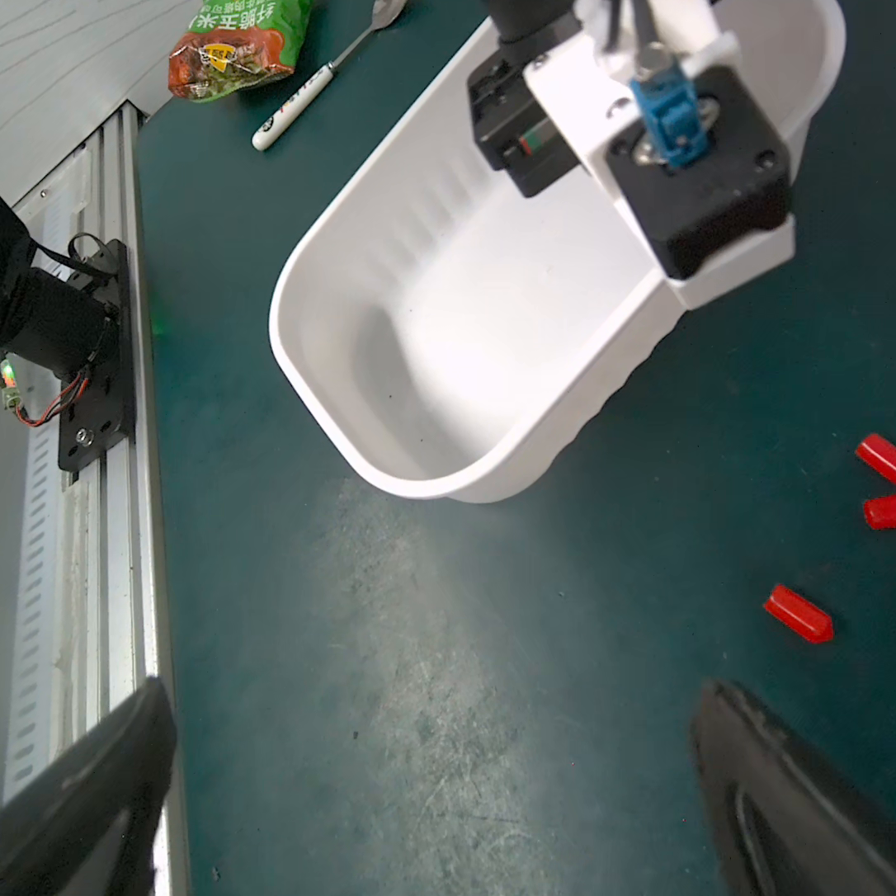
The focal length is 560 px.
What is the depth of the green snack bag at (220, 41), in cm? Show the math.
True size ≈ 12.8 cm
Edges: (169, 58), (309, 13)
Apparent size = √((309 − 169)² + (58 − 13)²) = 147 px
Depth = focal length × true size ÷ apparent size = 560 × 12.8 ÷ 147 = 48.8 cm
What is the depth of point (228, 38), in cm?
47.9
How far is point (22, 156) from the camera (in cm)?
63.0
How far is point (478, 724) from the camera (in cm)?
23.4
